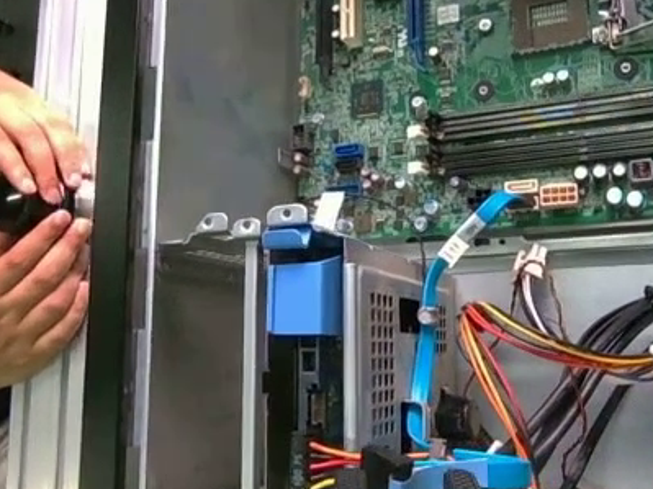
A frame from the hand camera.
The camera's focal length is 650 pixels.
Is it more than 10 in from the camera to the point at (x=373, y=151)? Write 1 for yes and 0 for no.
1
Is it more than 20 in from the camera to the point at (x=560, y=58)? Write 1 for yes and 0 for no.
0
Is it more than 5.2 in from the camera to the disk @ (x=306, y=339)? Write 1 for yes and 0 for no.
1
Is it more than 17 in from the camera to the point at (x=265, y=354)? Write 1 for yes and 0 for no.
0
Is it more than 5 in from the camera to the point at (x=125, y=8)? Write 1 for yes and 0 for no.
1
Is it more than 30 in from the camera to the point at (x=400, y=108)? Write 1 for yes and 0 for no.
0
